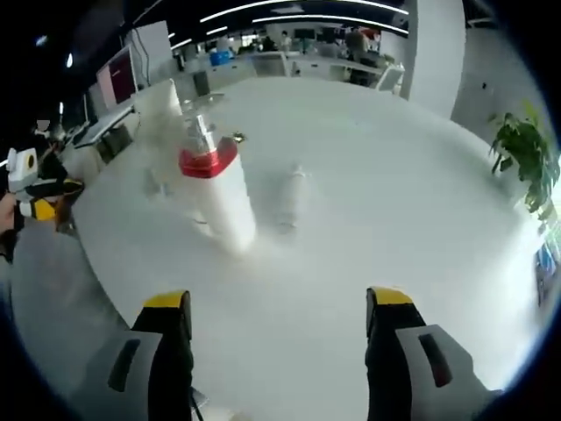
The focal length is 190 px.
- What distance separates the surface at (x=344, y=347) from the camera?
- ~13.7 cm
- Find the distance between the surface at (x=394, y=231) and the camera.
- ~21.4 cm
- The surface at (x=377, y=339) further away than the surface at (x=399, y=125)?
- no
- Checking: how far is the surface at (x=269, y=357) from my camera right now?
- ~13.8 cm
